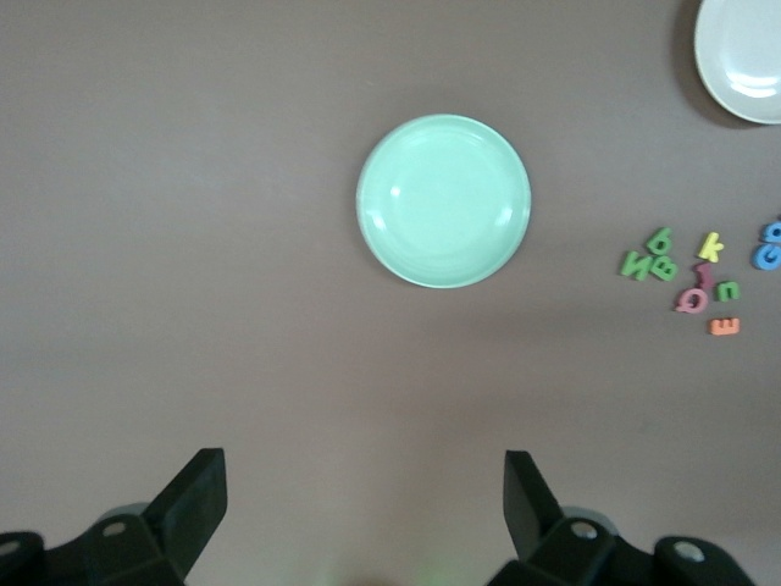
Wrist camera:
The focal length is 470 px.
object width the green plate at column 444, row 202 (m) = 0.204
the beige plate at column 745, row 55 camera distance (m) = 0.540
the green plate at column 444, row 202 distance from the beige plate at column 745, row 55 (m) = 0.380
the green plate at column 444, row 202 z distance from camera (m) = 0.576
